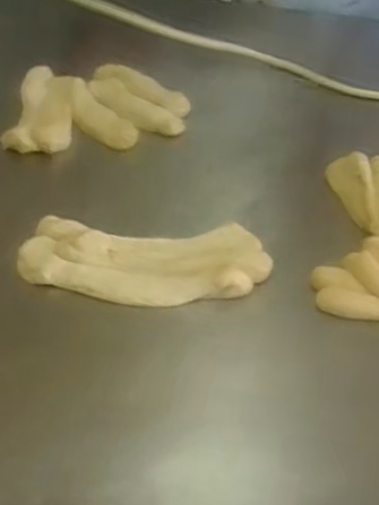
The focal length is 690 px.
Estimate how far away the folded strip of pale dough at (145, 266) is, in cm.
58.9
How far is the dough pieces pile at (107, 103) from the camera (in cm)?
80.4
